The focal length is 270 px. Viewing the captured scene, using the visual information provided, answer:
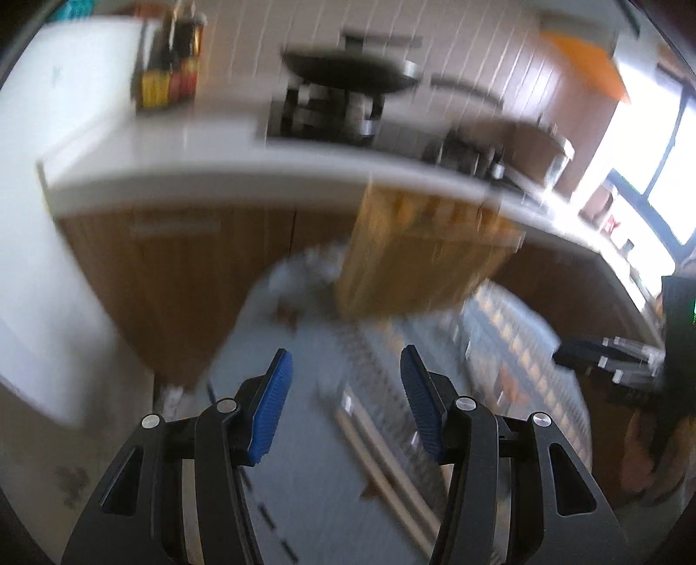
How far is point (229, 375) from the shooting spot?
228mm

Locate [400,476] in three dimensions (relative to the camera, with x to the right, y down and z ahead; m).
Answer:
(0.050, 0.177, 0.202)

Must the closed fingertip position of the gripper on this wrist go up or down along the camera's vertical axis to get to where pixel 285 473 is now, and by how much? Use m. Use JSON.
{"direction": "down", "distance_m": 0.124}

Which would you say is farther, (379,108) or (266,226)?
(379,108)

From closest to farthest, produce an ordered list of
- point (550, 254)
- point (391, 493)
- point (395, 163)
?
point (391, 493)
point (395, 163)
point (550, 254)

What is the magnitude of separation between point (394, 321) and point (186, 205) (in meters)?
0.301

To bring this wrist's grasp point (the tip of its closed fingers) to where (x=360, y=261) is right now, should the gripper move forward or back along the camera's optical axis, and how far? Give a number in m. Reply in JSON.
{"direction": "forward", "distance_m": 0.126}

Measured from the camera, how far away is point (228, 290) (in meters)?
0.428

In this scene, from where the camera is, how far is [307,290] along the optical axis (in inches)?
12.44

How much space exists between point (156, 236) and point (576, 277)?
48.78 inches

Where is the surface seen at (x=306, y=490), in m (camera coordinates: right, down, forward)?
(-0.035, 0.173, 0.178)

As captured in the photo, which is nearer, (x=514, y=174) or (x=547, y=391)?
(x=547, y=391)

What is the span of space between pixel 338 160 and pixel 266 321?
0.759 feet

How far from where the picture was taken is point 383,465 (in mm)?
207

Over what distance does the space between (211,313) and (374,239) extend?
37.6cm

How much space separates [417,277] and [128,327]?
573mm

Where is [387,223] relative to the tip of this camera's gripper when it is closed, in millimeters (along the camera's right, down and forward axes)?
(31, -85, 71)

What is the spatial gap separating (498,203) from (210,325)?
0.611 m

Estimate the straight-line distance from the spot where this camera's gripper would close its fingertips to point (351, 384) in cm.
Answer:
13.9

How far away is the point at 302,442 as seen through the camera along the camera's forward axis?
207mm

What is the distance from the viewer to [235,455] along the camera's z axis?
2.37 inches

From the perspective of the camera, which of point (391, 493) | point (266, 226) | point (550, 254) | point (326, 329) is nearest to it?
point (391, 493)

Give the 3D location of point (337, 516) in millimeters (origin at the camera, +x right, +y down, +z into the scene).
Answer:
(-9, 196, 168)

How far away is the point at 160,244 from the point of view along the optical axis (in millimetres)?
316

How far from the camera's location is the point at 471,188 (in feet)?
1.393

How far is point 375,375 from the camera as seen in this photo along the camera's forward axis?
268 mm

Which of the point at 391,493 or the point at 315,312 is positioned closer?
the point at 391,493
